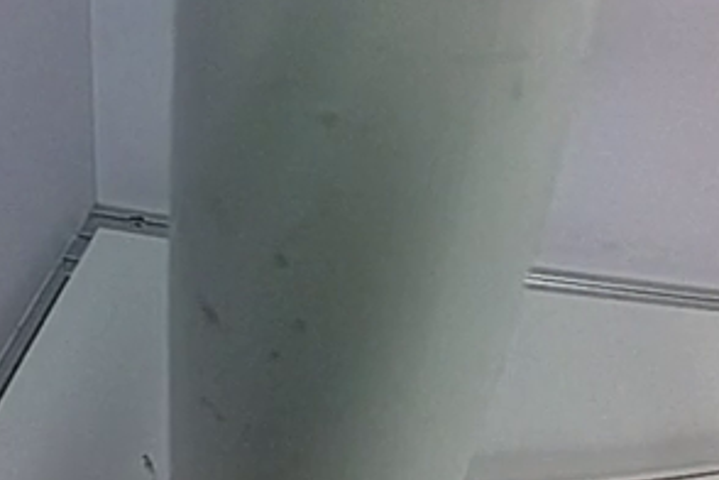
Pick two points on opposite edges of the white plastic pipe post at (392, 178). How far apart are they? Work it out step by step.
True size ≈ 2.6 cm
Opposite edges: (173, 162), (549, 190)
Size in the image = √((549 − 173)² + (190 − 162)²) = 377 px
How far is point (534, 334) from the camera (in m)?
0.51
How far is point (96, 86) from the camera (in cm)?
58.1
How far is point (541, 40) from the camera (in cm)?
4.8
